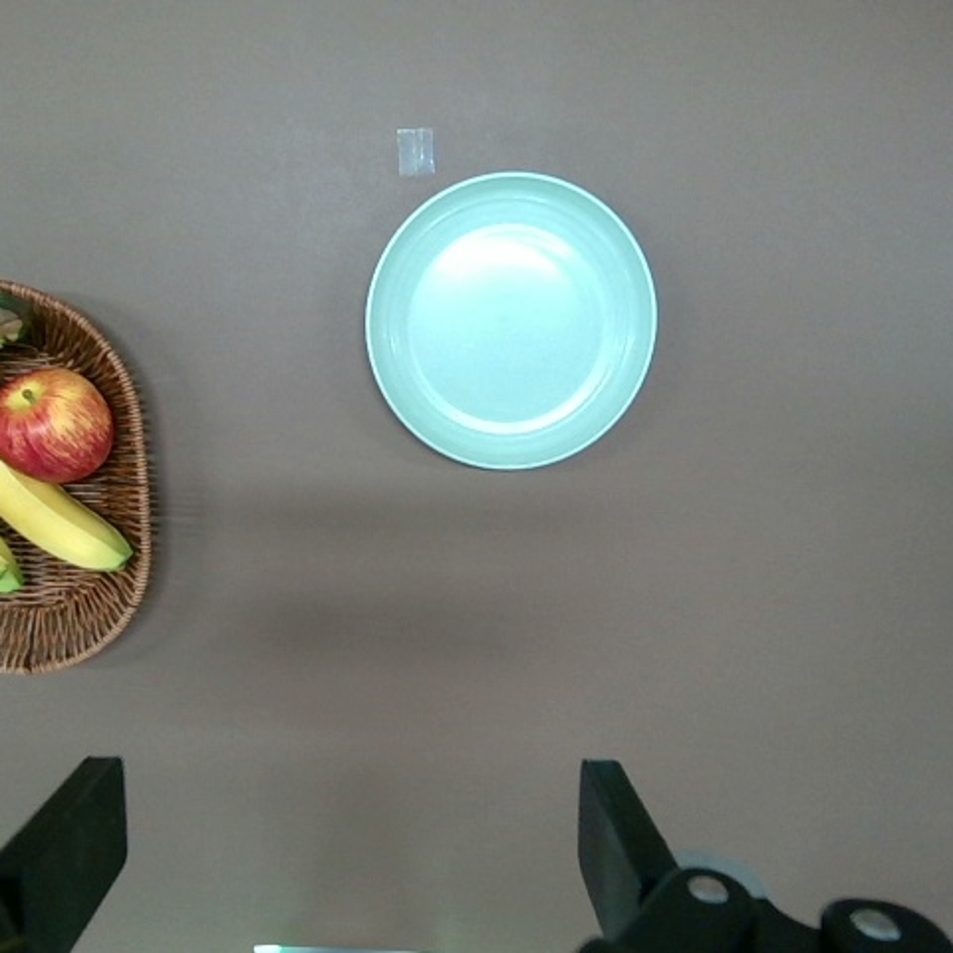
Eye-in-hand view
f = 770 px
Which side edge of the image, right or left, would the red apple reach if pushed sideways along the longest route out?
right
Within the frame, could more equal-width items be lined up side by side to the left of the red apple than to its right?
no
